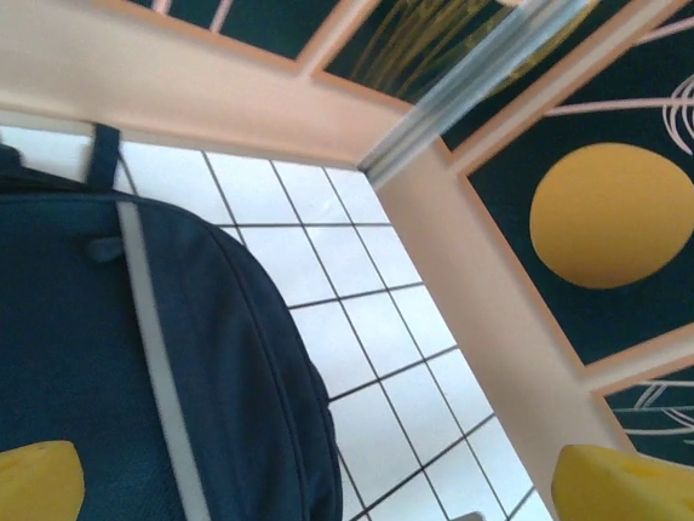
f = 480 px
Query: Taking min over x of the image's centre point and the strap at <101, 176>, which would be picked, the object or the centre?
[A] the centre
[B] the object
Result: B
Query: Would moving the gripper right in the camera's view bring it closer to the strap at <101, 176>?
[A] yes
[B] no
Result: B
